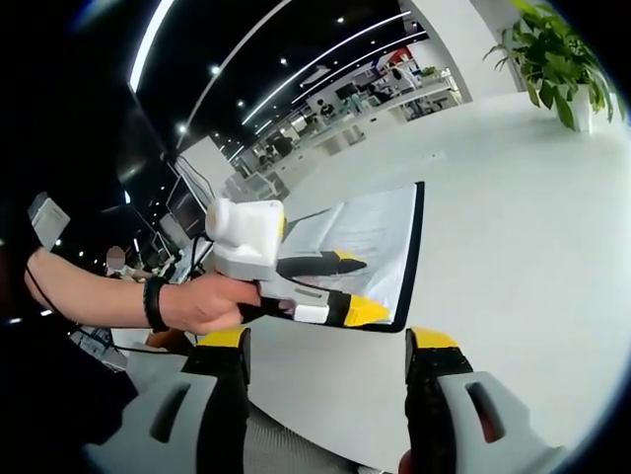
### Please determine how far apart the spot at (381, 232) and the folder at pixel (380, 232) are. (in centimetres)
0.2

### how far is it the spot at (458, 328) to the spot at (309, 226)
(in centimetres)
44.4

### Estimate how far from the lens the spot at (381, 232) is. (in centimetres)
33.7

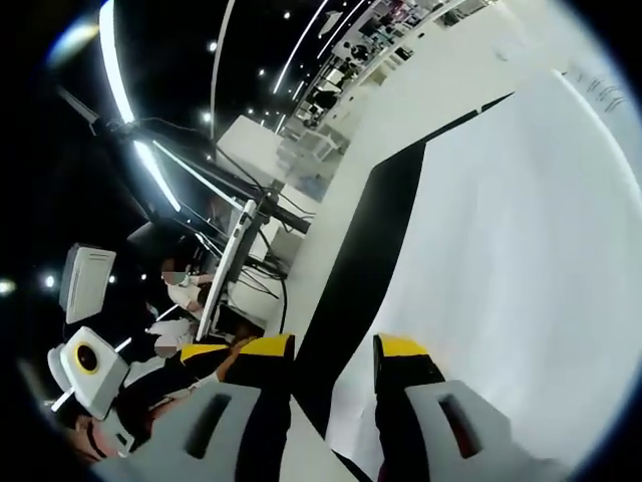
### Please determine how far apart the spot at (306, 114) and the spot at (321, 79) are. (in centimetres)
94.8

### how far is it the spot at (310, 138) to the spot at (296, 282)
(in centimetres)
296.5

### Estimate how far from the lens the spot at (463, 229) is. (in centimetres)
11.5

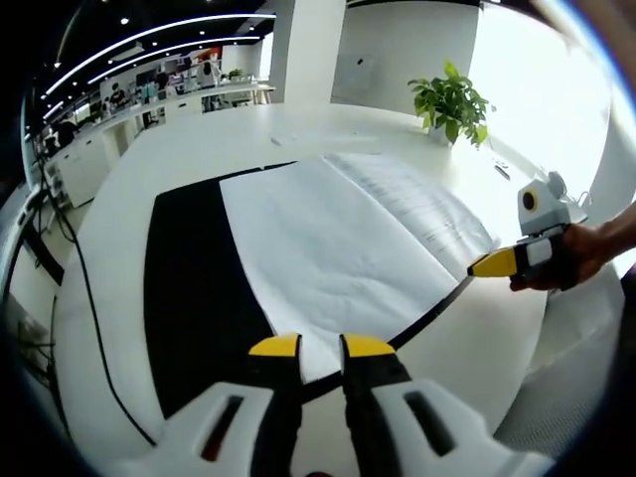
### Please determine how far apart the spot at (238, 74) and the potted plant at pixel (452, 99) are. (in centimetres)
516.2

### how far is it the spot at (397, 275) to the spot at (248, 301)
(in centimetres)
14.0

### Estimate how far from the lens the potted plant at pixel (452, 99) is. (in centimetres)
56.4

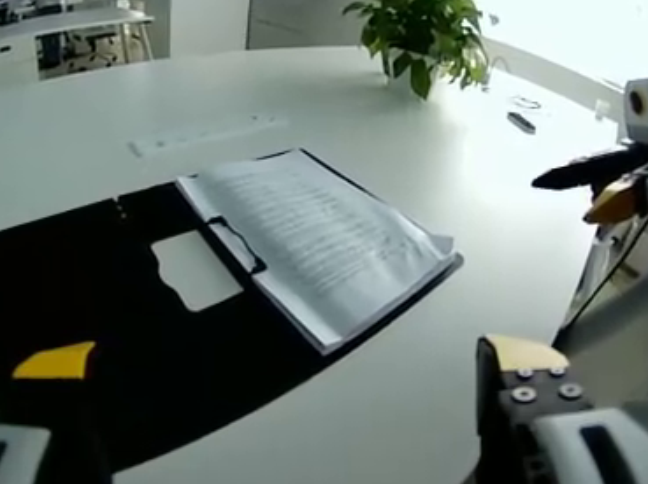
### Please determine how far apart the spot at (515, 230) and the folder at pixel (100, 311) are. (in centimetres)
52.8

### how far is it the spot at (16, 204) to the spot at (503, 276)
(in centimetres)
63.2

### Estimate how far from the lens the folder at pixel (100, 311) is. (in centimetres)
29.1

